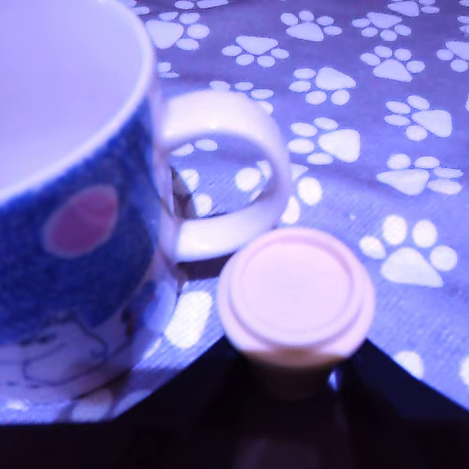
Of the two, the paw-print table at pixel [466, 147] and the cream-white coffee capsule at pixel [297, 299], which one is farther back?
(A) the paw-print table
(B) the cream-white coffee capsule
A
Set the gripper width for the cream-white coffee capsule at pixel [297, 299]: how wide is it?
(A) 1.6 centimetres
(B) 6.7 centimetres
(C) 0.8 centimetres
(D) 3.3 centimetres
D
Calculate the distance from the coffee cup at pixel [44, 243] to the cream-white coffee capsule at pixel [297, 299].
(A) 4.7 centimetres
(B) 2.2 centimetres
A
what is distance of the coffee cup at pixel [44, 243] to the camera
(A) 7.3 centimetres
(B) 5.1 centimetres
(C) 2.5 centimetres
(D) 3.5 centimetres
A
